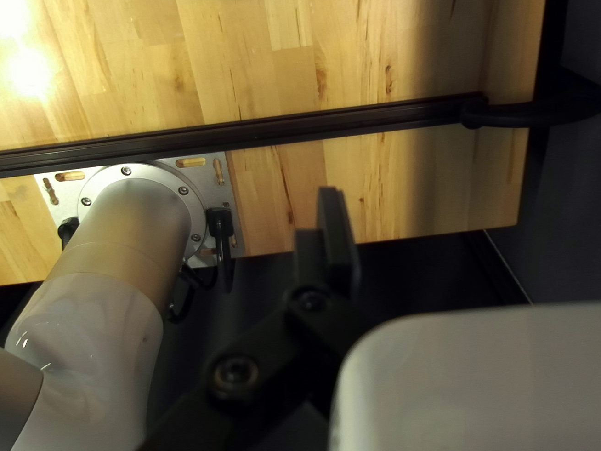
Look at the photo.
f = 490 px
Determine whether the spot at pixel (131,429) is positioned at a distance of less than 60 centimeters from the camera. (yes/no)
yes
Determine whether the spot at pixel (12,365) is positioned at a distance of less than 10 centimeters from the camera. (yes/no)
no
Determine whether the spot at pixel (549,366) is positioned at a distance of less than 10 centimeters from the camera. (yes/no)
yes
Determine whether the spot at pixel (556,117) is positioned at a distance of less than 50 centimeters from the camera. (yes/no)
yes
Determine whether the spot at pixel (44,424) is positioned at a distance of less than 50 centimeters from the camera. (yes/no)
yes
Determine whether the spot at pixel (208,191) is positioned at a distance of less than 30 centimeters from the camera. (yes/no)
no
